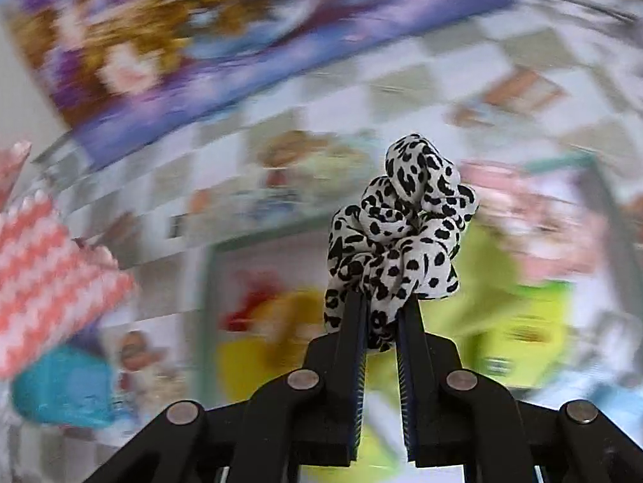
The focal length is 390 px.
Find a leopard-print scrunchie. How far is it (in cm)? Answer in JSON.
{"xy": [392, 244], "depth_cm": 13.6}
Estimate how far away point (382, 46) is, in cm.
39.1
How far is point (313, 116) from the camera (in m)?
0.367
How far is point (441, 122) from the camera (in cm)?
31.7
